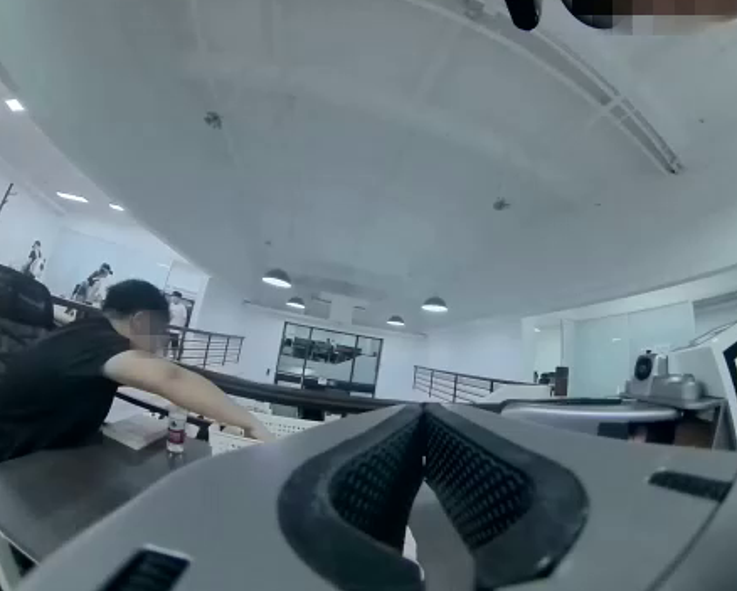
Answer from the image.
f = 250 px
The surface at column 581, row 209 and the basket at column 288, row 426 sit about 394 cm from each other.
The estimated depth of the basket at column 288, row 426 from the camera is 82 cm.
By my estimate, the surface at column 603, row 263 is 232 cm from the camera.
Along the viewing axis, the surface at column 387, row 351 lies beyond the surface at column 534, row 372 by 334 cm.
